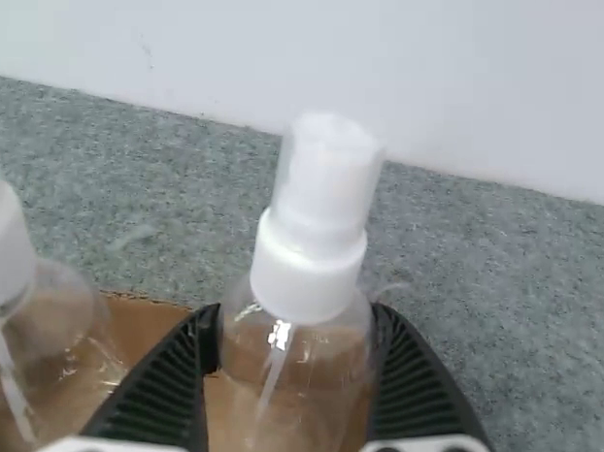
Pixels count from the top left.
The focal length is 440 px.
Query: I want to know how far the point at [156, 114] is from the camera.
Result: Roughly 36.2 cm.
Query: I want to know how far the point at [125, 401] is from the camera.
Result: Roughly 8.7 cm.
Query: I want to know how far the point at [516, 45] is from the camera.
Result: Roughly 28.1 cm.
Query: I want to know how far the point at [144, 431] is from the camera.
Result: Roughly 8.3 cm.
